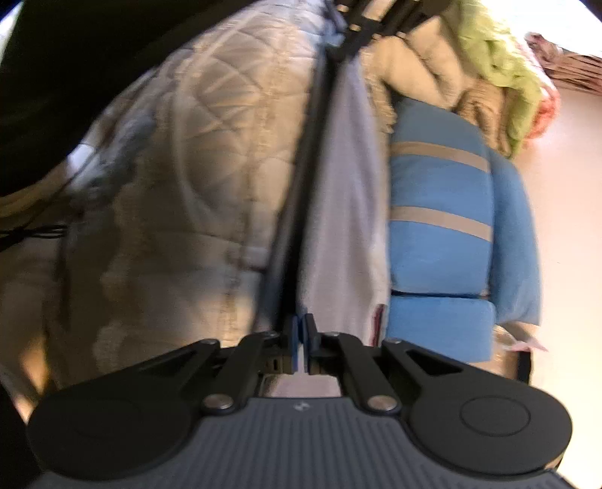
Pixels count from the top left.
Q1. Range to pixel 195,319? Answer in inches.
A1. 5.8 in.

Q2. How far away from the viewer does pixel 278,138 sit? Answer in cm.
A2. 20.2 cm.

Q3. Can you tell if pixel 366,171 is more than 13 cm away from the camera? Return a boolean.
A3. True

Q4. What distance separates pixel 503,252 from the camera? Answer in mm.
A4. 690 mm.

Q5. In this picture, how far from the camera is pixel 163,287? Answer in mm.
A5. 149 mm.

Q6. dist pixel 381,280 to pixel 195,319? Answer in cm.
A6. 49.1 cm.

